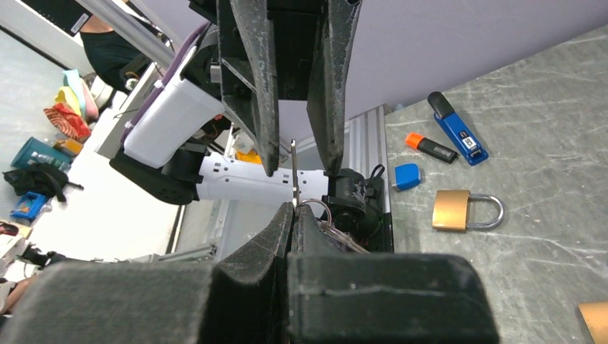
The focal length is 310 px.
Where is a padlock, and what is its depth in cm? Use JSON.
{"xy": [450, 208], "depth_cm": 49.1}
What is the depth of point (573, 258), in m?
0.38
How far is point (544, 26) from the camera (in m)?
0.54
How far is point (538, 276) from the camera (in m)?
0.39
